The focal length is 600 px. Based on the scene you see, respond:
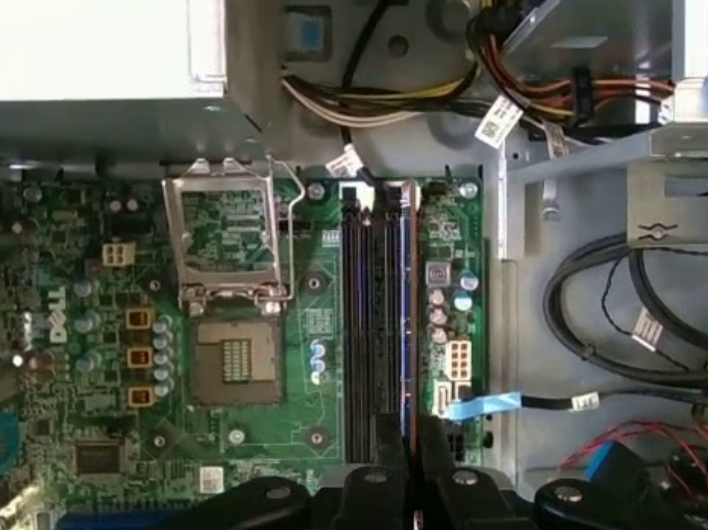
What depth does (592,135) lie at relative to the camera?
0.261 m

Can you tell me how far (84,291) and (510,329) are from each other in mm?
205

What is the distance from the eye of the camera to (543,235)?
0.984 feet

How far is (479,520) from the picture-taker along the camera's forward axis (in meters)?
0.096

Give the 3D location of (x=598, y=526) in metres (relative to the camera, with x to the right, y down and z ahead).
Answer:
(0.039, 0.042, 0.095)

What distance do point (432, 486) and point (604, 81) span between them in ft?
0.713

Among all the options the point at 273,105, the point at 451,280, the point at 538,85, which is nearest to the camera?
the point at 273,105

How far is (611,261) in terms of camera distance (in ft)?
0.988

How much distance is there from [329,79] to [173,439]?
0.189m

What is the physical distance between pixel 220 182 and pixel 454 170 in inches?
4.43

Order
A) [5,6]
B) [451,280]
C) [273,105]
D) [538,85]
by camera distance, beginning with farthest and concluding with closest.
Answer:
[451,280] → [538,85] → [273,105] → [5,6]

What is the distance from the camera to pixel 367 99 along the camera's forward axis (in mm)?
277

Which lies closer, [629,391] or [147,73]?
[147,73]

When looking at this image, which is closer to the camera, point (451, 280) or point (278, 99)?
point (278, 99)

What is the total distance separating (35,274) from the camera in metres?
0.284

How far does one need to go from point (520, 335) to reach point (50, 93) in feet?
0.786

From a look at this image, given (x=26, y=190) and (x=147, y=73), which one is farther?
(x=26, y=190)

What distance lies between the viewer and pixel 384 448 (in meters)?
0.136

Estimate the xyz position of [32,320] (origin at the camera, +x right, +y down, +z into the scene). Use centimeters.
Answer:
(-15.2, 2.6, 28.5)

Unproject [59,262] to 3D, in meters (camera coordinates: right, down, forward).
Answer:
(-0.138, -0.001, 0.283)

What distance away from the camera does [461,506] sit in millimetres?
102

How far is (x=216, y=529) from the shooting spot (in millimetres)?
93

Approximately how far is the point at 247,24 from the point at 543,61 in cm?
13.5
